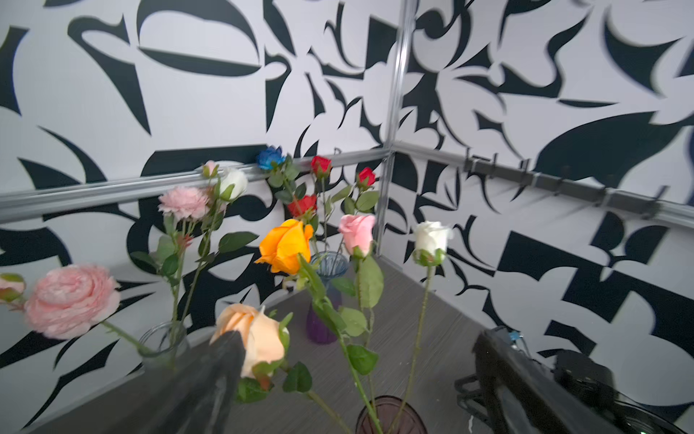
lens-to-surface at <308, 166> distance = 0.710m.
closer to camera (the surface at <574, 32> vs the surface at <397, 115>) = The surface at <574, 32>.
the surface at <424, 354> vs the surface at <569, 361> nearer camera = The surface at <569, 361>.
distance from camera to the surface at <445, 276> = 0.900m.
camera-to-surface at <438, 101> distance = 0.792m.
